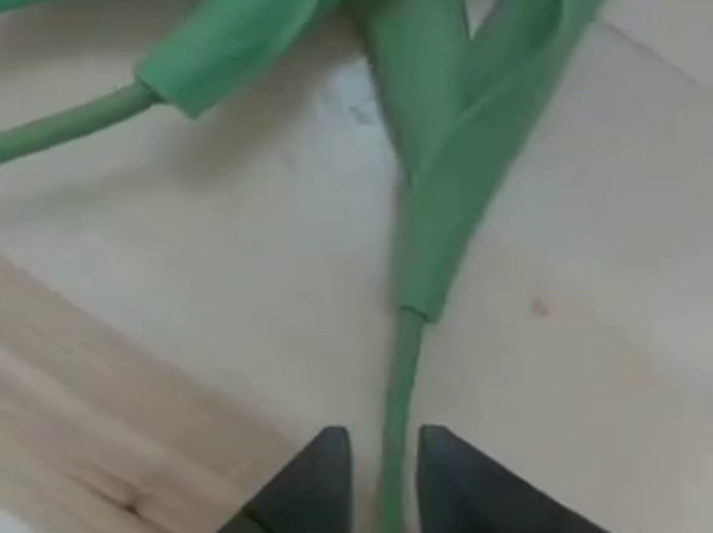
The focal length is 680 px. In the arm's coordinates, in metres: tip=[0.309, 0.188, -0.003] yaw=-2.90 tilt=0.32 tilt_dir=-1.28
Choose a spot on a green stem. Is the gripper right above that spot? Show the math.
Green stem: pixel (395, 425)
Spot straight below the gripper: (380, 437)
Gap right in the image ≈ 0.003 m
Gap up in the image ≈ 0.002 m
Image right, in the arm's axes = (cos(yaw), sin(yaw)) = (cos(-2.90), sin(-2.90)) = (-0.971, -0.239)
Image up, in the arm's axes = (-sin(yaw), cos(yaw)) = (0.239, -0.971)
Move = gap right * image right + gap up * image up = 0.003 * (-0.971, -0.239) + 0.002 * (0.239, -0.971) = (-0.002, -0.003) m
Goal = tip + move = (0.309, 0.188) + (-0.002, -0.003) = (0.307, 0.185) m
Length of the move = sqrt((-0.002)^2 + (-0.003)^2) = 0.004 m
Lined up (within 0.02 m)? 0.004 < 0.02, so yes
